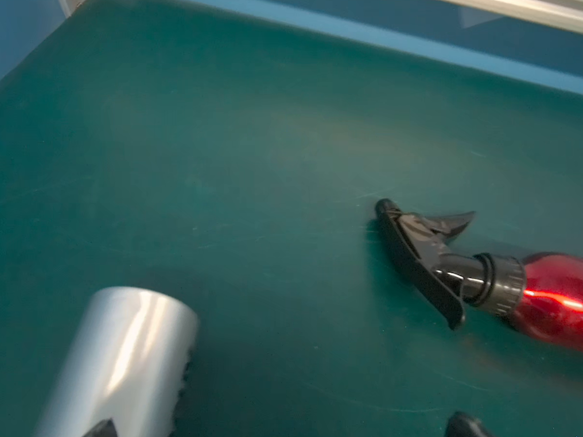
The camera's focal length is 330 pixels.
Depth-wise, which is further back, the point at (328, 81) or the point at (441, 273)?
Options: the point at (441, 273) | the point at (328, 81)
the point at (328, 81)
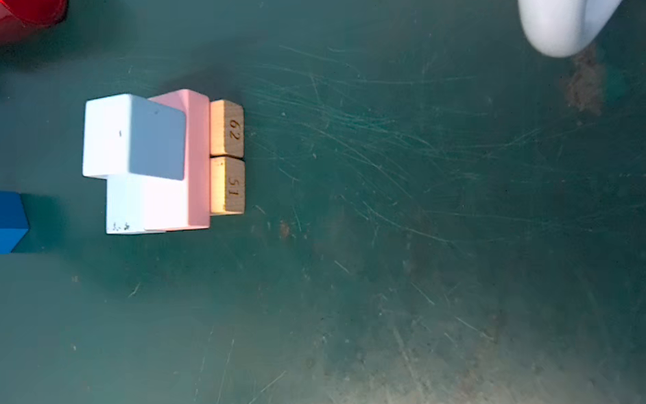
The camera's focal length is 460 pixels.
Depth-wise, which is further back, the point at (101, 59) or the point at (417, 292)?
Options: the point at (101, 59) | the point at (417, 292)
the point at (101, 59)
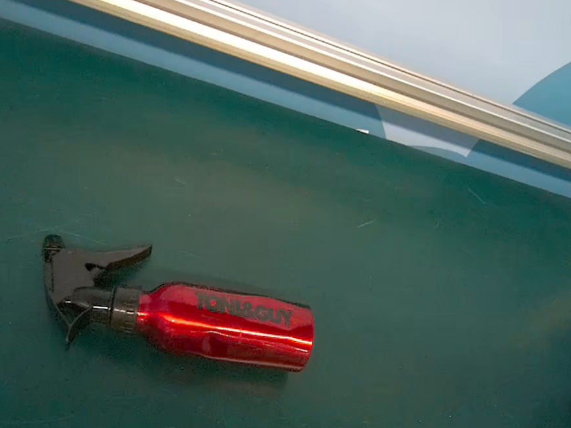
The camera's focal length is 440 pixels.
Depth-wise, which is further back, the point at (121, 111) or the point at (243, 344)?
Options: the point at (243, 344) | the point at (121, 111)
the point at (121, 111)
